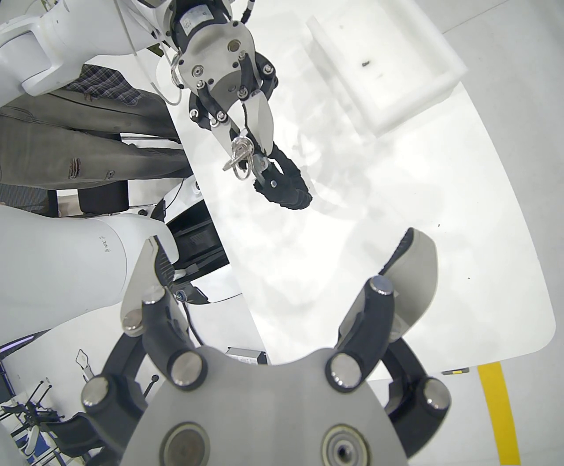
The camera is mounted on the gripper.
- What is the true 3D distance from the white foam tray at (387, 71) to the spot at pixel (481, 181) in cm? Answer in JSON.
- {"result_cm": 26.1}
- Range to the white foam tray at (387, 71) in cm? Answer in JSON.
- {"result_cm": 37.2}
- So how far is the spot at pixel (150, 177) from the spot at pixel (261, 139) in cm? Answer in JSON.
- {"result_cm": 93.9}
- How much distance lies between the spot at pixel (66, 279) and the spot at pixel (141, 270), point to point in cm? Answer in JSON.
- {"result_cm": 40.9}
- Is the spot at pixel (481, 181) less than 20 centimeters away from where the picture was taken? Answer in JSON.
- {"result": false}
